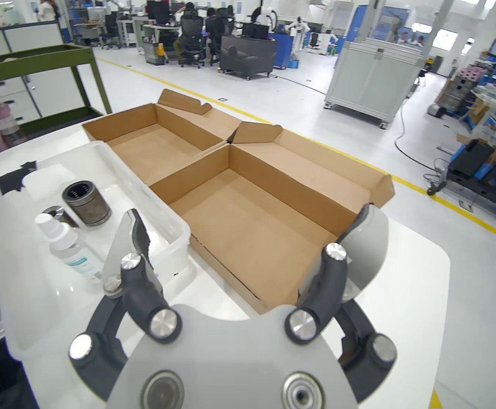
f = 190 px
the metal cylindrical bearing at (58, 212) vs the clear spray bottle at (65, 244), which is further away metal cylindrical bearing
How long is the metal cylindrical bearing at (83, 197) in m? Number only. 0.085
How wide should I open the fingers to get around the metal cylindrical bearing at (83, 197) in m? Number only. 0.050
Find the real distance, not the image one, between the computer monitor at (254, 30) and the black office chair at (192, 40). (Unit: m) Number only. 1.386
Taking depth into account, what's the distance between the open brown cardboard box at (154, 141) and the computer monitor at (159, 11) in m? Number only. 5.176
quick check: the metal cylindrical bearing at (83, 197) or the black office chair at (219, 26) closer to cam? metal cylindrical bearing
